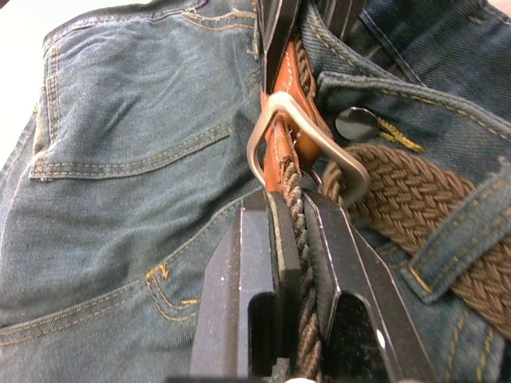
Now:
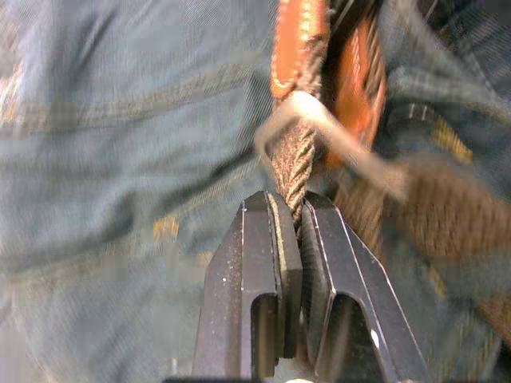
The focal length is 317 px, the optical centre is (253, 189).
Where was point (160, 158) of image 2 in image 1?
[159, 205]
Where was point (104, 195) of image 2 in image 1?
[105, 242]
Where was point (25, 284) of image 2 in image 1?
[14, 335]
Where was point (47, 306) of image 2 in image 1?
[30, 360]
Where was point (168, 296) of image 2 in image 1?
[153, 347]
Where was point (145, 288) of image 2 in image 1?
[131, 338]
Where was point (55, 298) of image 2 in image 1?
[40, 350]
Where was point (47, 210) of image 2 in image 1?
[51, 255]
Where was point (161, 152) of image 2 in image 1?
[161, 200]
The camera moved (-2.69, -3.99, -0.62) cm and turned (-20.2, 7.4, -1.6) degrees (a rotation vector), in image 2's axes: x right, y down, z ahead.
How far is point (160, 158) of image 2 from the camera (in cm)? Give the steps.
In image 1: (159, 205)
Lens distortion: small
Without the rotation = (159, 205) rotated by (20.2, -7.4, 1.6) degrees = (107, 84)
Disparity in y = 84 - 158 = -74 px
Pixels from centre = 84 - 189 = -105 px
Depth = (focal length * move down - pixels from centre * move ahead) / disparity = (317 * (-3.99) - (-105) * (-0.62)) / (-74) = (-1264.83 - 65.1) / (-74) = -1329.93 / (-74) = 18.0 cm
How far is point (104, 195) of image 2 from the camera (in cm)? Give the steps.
In image 1: (105, 242)
Lens distortion: small
Without the rotation = (105, 242) rotated by (20.2, -7.4, 1.6) degrees = (50, 123)
Disparity in y = 123 - 195 = -72 px
Pixels from centre = 123 - 189 = -66 px
Depth = (focal length * move down - pixels from centre * move ahead) / disparity = (317 * (-3.99) - (-66) * (-0.62)) / (-72) = (-1264.83 - 40.92) / (-72) = -1305.75 / (-72) = 18.1 cm
